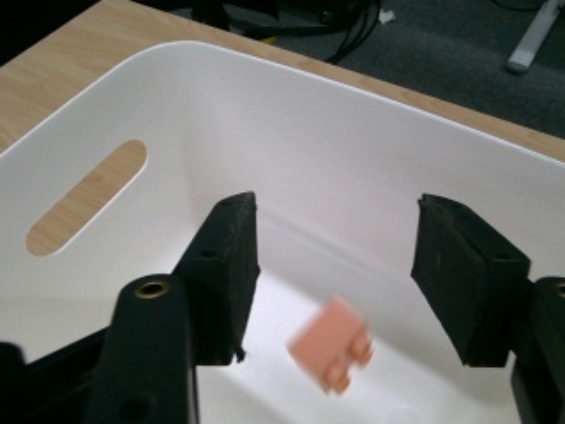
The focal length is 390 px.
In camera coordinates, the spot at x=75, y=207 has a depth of 35.1 cm.
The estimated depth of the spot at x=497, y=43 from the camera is 137.5 cm.
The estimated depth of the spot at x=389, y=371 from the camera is 23.9 cm.
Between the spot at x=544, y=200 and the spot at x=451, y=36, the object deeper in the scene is the spot at x=451, y=36.
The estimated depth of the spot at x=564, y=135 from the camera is 110.3 cm.
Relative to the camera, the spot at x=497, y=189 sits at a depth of 16.1 cm.
